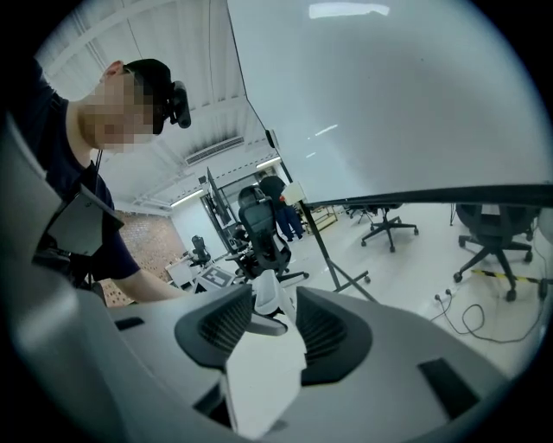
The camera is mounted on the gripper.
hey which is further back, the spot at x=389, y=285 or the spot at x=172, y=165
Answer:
spot at x=172, y=165
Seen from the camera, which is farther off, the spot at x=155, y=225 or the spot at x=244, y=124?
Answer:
spot at x=155, y=225
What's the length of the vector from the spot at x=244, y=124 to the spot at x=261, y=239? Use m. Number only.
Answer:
2.9
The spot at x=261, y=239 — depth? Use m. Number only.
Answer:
1.2
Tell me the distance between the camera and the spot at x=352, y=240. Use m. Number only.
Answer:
1.7
